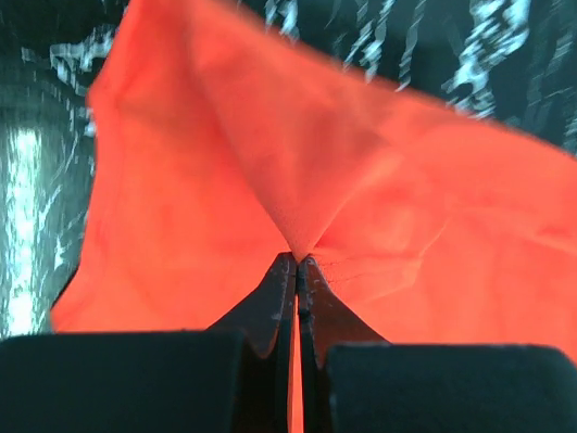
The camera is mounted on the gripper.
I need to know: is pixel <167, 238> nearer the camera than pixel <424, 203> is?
Yes.
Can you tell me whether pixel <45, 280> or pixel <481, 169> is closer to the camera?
Pixel <45, 280>.
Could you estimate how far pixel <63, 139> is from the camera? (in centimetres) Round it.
24 centimeters.
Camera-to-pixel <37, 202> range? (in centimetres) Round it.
25 centimeters.
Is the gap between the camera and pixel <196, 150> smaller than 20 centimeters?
No.
